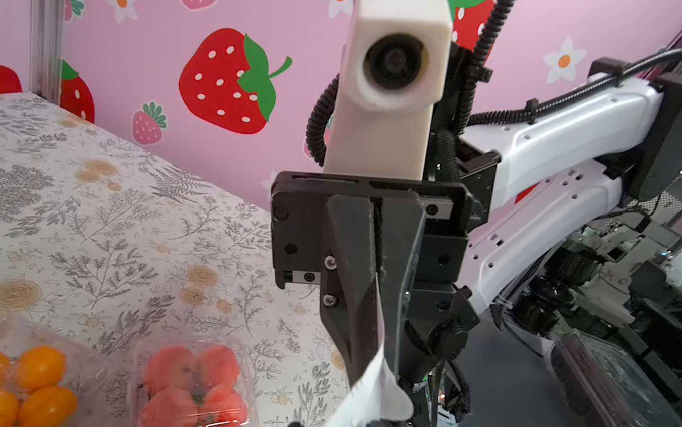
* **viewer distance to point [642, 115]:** 31.4 cm
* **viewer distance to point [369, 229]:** 13.9 cm
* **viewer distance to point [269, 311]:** 44.0 cm
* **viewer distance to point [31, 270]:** 34.2 cm
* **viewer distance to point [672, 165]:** 34.0 cm
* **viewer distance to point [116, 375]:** 29.1 cm
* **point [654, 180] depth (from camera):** 34.2 cm
